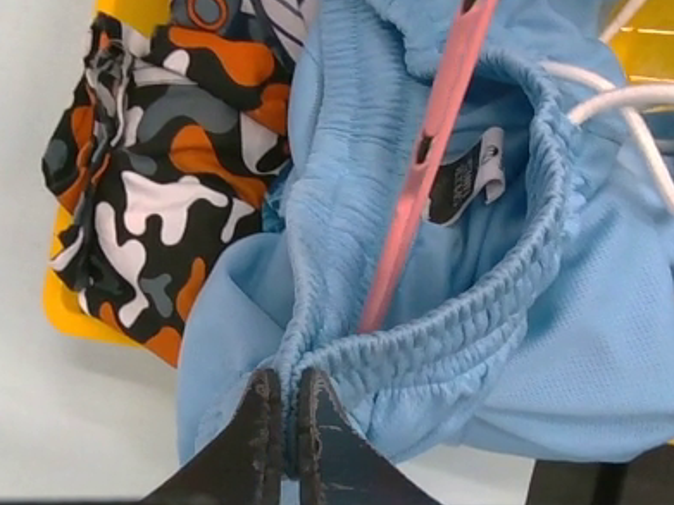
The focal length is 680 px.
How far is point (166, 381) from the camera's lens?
1.238ft

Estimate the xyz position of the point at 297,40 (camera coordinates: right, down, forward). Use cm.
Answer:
(-1.9, -9.7, 31.8)

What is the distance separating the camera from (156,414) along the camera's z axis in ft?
1.232

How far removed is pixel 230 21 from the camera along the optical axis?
32.6 centimetres

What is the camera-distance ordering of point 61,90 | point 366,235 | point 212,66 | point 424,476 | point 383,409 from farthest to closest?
point 61,90 > point 424,476 > point 212,66 > point 366,235 > point 383,409

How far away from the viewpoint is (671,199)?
0.800 ft

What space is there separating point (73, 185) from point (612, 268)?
232 millimetres

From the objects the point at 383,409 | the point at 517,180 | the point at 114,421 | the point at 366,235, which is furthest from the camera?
the point at 114,421

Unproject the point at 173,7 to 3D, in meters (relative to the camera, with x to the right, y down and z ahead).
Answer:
(-0.078, -0.116, 0.325)

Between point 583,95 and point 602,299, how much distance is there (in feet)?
0.233

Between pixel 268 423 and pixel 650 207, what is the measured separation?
196 millimetres

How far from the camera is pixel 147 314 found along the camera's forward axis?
0.297 m

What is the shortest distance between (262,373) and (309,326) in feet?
0.076

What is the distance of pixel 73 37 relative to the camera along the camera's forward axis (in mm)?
416

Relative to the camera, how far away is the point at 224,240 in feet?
0.998

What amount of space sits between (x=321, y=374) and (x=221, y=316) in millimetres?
60

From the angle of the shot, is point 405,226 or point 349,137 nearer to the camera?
point 405,226

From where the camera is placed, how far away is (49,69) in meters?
0.416

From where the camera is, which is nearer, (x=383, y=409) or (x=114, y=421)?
(x=383, y=409)

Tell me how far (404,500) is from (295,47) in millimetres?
274

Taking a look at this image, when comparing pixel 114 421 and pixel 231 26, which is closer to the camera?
pixel 231 26

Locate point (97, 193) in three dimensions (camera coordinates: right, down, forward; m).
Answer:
(-0.113, -0.027, 0.314)

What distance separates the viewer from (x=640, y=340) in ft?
0.800
